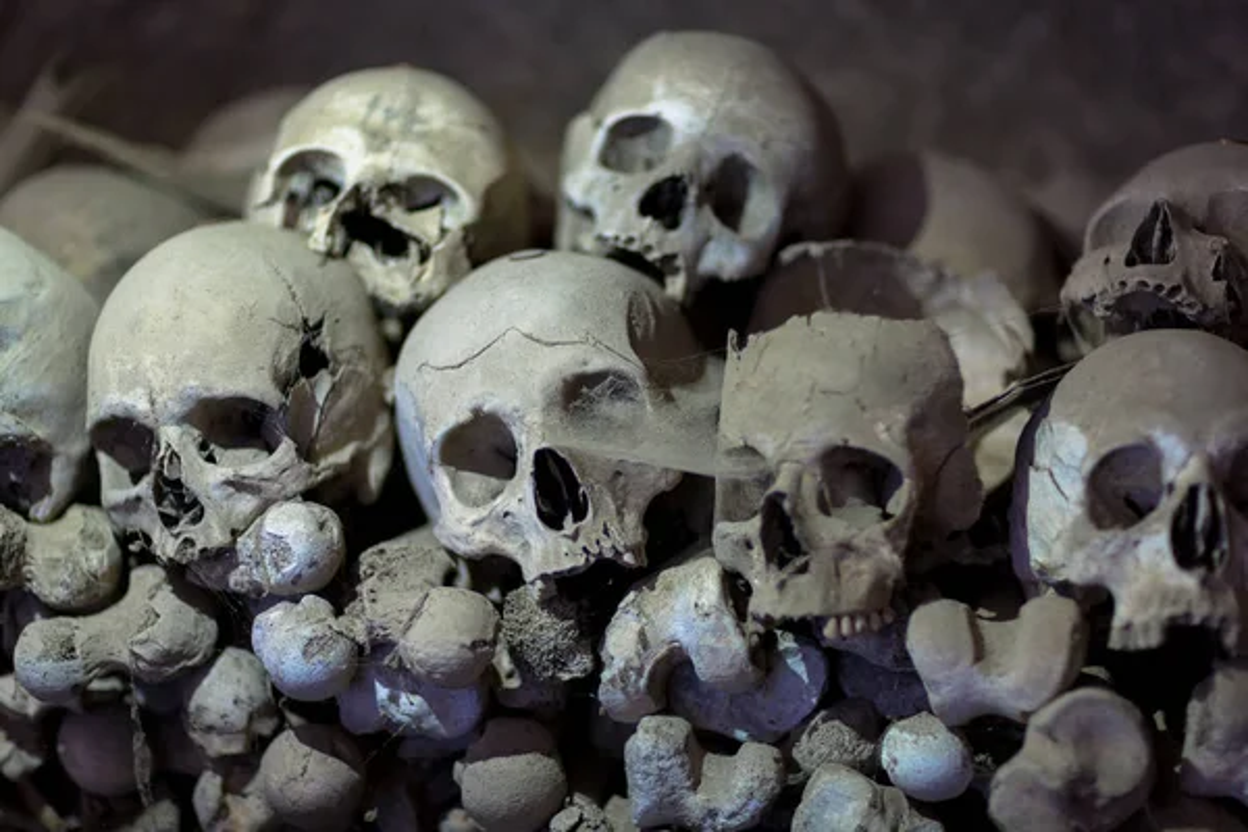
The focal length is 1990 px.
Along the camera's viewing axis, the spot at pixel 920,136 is 102.0 centimetres out.
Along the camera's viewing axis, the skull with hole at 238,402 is 83.7 centimetres out.
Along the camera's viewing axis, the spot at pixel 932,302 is 92.6 centimetres out.
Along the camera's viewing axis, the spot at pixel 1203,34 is 94.1 centimetres out.
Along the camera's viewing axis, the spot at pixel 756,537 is 76.3 centimetres out.
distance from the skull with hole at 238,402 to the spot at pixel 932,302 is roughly 32.3 centimetres
